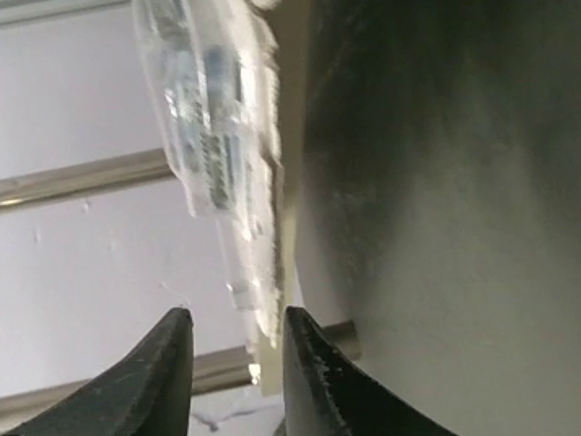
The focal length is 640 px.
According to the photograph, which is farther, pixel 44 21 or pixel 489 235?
pixel 44 21

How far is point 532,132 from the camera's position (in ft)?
0.496

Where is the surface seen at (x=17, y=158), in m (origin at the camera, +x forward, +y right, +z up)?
(0.642, -0.282, 0.061)

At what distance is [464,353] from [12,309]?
54.1cm

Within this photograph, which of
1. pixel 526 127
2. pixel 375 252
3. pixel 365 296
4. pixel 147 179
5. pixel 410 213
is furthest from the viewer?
pixel 147 179

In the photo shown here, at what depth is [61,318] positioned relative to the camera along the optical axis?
2.103 feet

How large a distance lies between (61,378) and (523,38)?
1.981ft

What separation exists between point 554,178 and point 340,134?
19.4cm

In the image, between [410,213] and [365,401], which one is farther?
[410,213]

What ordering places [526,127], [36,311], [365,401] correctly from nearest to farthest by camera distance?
[365,401], [526,127], [36,311]

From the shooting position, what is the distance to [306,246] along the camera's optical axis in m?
0.515

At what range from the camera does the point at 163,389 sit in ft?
0.306

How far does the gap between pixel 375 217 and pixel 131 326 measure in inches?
16.52

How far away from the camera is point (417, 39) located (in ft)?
0.684

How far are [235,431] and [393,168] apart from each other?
0.483 m

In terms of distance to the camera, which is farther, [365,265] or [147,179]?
[147,179]

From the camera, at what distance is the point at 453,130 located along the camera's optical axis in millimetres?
195

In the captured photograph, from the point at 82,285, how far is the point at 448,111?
20.87 inches

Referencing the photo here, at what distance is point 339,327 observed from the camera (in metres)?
0.396

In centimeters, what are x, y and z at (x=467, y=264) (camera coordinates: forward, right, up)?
(20.3, 5.5, -1.5)

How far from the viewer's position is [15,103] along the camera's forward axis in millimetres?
645

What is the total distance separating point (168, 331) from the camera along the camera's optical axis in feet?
0.400

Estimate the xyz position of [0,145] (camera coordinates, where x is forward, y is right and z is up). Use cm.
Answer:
(64.1, -29.9, 7.5)
